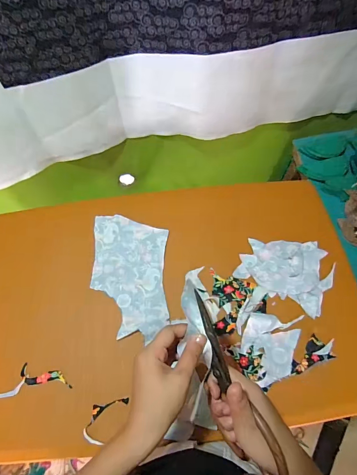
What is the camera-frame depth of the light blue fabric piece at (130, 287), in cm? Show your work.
Edge pixels: (118, 215), (119, 340)
Real span across the line of sight ≈ 25.1 cm
Span in pixels = √((119 − 118)² + (340 − 215)²) = 125 px
Focal length ≈ 300 px
Depth = focal length × real span / span in pixels = 300 × 25.1 / 125 = 60.2 cm
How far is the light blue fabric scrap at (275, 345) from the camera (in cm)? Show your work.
Edge pixels: (267, 314), (267, 386)
Real span across the line of sight ≈ 12.9 cm
Span in pixels = 386 − 314 = 72 px
Depth = focal length × real span / span in pixels = 300 × 12.9 / 72 = 53.8 cm
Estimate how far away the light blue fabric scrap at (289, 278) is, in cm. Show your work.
Edge pixels: (248, 241), (333, 284)
Real span across the line of sight ≈ 18.9 cm
Span in pixels = √((333 − 248)² + (284 − 241)²) = 95 px
Depth = focal length × real span / span in pixels = 300 × 18.9 / 95 = 59.7 cm
